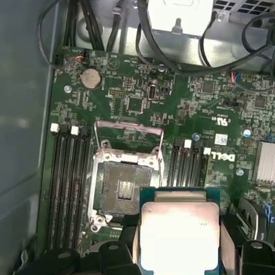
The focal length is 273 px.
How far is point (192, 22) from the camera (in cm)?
20.7
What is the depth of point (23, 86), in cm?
22.9
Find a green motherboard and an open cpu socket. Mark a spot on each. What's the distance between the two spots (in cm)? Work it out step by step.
Green motherboard: pixel (221, 111), depth ≈ 29.6 cm
Open cpu socket: pixel (123, 188), depth ≈ 29.6 cm
Gap across the image ≈ 13.6 cm
Depth gap = 29.6 − 29.6 = 0.0 cm
Total distance = √(gap across the image² + depth gap²) = √(13.6² + 0.0²) = 13.6 cm
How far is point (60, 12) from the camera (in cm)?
28.7
